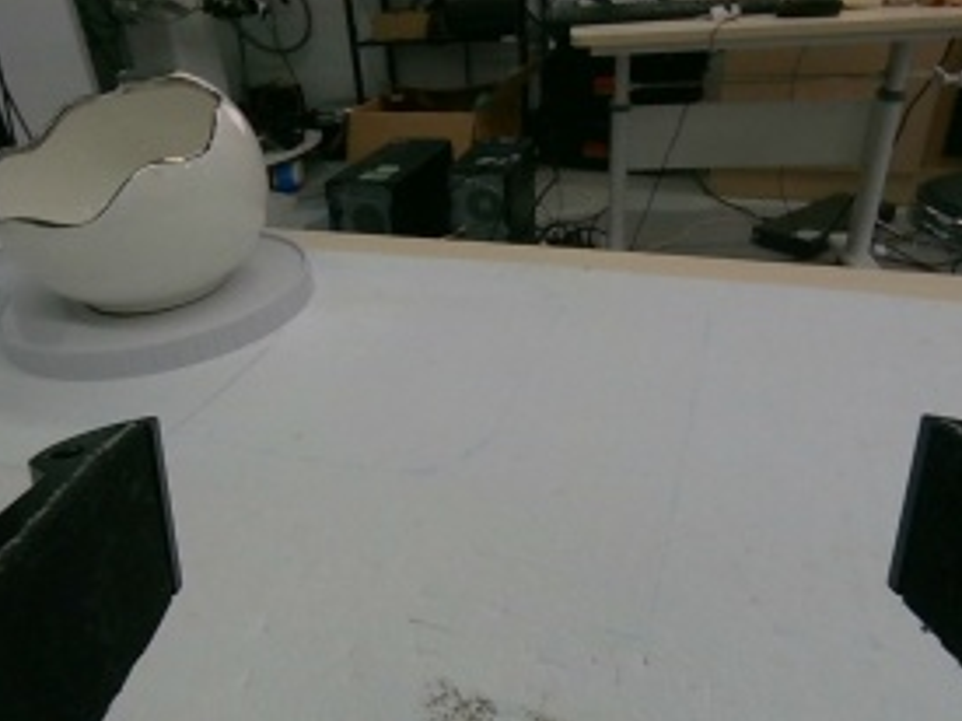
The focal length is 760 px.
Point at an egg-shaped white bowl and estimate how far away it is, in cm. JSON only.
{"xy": [127, 197], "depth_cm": 33.1}
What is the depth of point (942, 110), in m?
2.163
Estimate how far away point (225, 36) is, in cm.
315.4
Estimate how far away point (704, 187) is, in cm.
258.6
